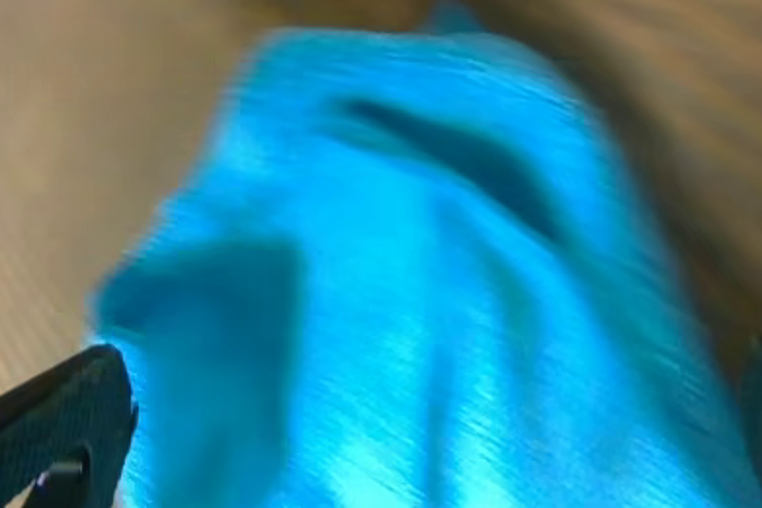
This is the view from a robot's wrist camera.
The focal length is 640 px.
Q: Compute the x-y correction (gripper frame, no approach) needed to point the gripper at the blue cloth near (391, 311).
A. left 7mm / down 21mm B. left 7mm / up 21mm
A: A
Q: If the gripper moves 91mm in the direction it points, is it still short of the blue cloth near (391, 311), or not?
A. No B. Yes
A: A
